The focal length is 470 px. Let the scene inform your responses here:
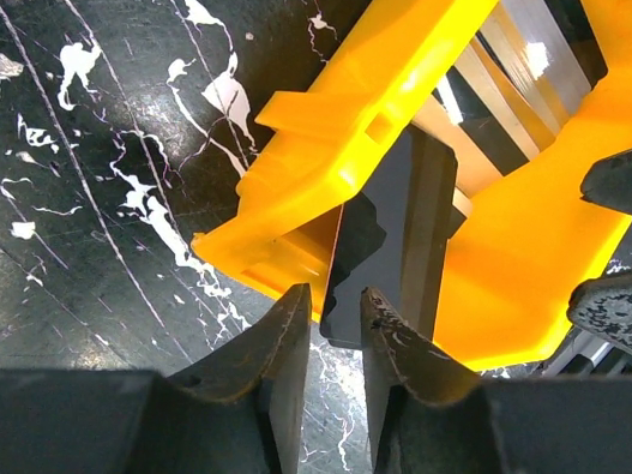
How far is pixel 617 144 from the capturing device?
185 mm

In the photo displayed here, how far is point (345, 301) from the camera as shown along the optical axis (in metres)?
0.16

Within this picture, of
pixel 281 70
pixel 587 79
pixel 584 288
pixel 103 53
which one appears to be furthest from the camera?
pixel 587 79

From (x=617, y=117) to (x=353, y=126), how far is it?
14.5cm

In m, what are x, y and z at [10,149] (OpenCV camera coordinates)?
(-0.093, -0.027, 0.146)

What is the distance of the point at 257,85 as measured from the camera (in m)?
0.17

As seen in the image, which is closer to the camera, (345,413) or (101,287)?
(101,287)

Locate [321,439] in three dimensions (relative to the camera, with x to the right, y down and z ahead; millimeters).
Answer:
(3, 103, 238)

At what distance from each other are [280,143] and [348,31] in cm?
5.9

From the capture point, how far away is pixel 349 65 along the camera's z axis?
150 mm

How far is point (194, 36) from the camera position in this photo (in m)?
0.16

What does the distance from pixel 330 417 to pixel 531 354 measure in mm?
109

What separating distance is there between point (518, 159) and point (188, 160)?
0.447ft

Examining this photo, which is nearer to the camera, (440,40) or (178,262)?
(440,40)

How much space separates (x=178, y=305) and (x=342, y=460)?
13.1 centimetres

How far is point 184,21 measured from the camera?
0.16 metres

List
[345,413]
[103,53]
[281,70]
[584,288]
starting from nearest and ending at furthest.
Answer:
[584,288] < [103,53] < [281,70] < [345,413]

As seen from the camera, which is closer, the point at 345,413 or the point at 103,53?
the point at 103,53

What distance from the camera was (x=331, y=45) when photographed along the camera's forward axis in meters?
0.18

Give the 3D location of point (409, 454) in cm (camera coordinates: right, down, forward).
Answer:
(1.3, 3.1, 6.6)

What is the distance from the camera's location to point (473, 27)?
0.372 feet

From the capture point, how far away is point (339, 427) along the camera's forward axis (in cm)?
24.1

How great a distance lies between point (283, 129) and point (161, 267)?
71mm
